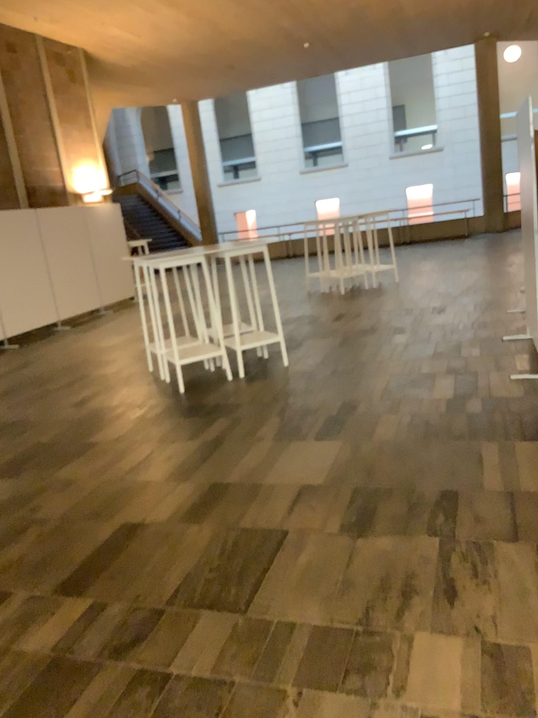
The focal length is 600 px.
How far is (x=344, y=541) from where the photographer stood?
264cm

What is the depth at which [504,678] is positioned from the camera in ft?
5.90

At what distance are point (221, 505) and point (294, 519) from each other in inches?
17.4

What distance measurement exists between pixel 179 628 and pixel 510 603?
1.19m

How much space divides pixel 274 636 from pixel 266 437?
6.37 ft

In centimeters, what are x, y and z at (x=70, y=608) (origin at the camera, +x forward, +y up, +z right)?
(244, -104, -80)

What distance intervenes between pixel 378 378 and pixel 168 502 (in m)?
2.23

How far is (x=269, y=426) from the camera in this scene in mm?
4207

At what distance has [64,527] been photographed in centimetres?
312

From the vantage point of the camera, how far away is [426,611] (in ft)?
6.94

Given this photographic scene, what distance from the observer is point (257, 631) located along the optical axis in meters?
2.14

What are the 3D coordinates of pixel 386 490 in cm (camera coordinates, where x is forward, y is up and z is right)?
(305, -71, 60)

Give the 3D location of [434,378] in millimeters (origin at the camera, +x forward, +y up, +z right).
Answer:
(4652, -212, 1287)

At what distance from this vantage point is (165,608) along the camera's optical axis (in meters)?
2.34

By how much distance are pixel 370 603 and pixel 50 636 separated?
1.21 metres

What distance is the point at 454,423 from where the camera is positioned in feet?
12.4

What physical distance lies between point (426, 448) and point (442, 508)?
2.28 feet

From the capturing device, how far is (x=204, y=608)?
2.31 meters
